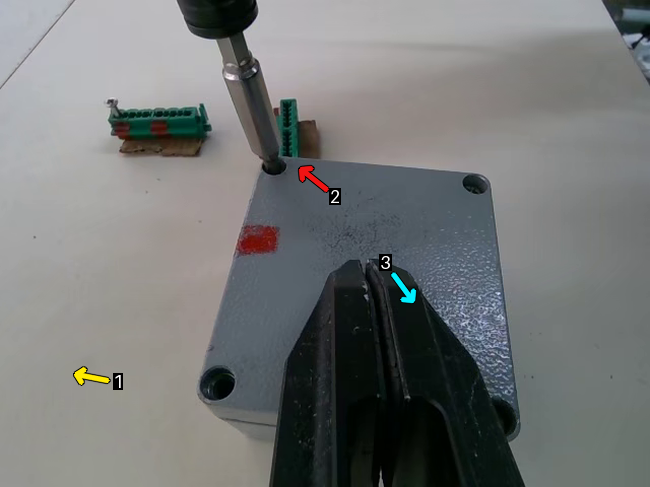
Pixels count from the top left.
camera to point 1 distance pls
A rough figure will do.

12 centimetres or so.

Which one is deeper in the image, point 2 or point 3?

Point 2, I'd say.

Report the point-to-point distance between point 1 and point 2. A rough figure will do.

Somewhere around 9 centimetres.

